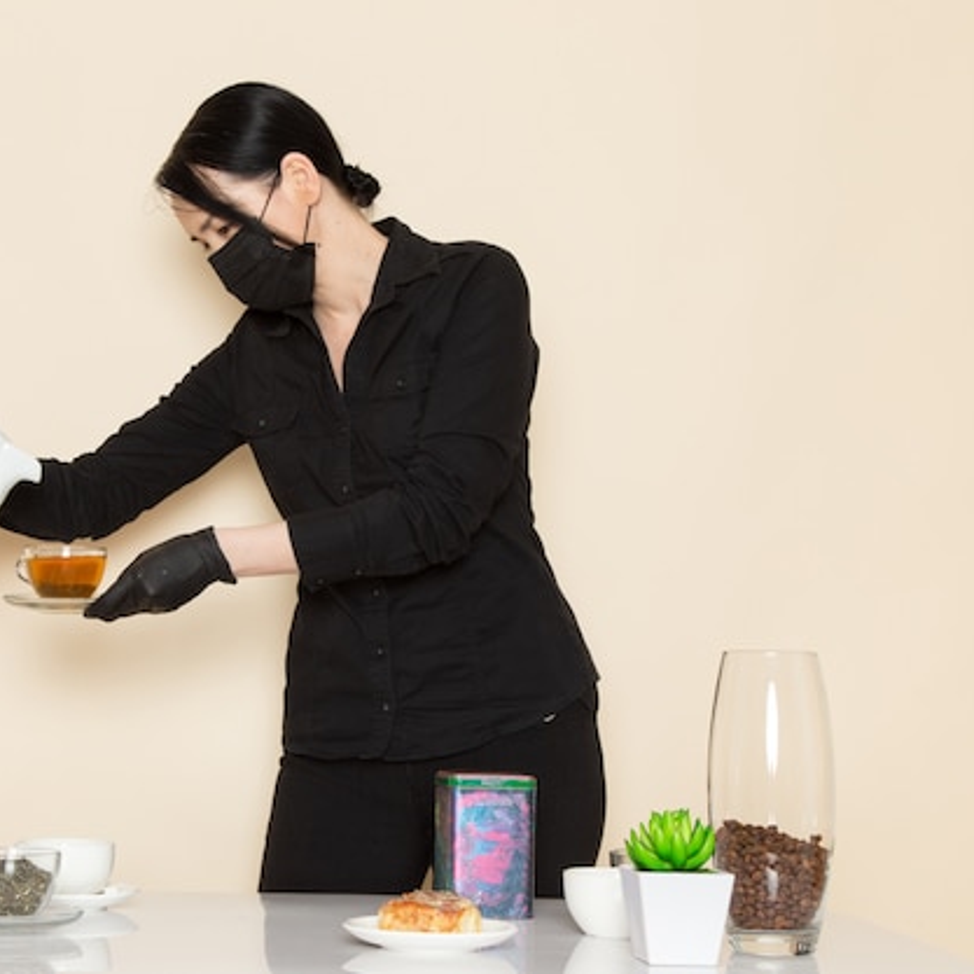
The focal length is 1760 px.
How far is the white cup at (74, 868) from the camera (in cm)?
169.8
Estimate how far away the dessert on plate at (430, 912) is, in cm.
148.7
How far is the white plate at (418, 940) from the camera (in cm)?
145.8
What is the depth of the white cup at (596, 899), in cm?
158.2
